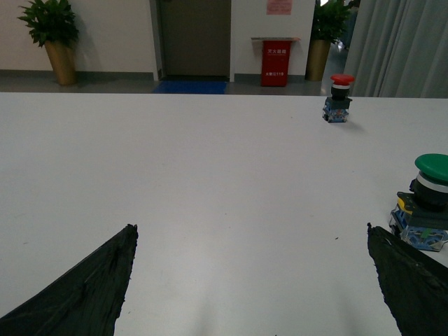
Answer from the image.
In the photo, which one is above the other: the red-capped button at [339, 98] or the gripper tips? the red-capped button at [339, 98]
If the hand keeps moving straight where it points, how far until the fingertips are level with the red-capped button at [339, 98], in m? ~0.386 m
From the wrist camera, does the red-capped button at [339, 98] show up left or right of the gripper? right
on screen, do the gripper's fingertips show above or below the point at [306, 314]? above
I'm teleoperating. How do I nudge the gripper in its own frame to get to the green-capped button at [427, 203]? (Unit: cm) 14.5 cm to the right; 5.6 cm down; 9.3 cm forward
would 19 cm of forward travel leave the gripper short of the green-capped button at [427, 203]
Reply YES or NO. NO
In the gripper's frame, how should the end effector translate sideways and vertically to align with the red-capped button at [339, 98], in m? 0.182 m to the right; 0.056 m down
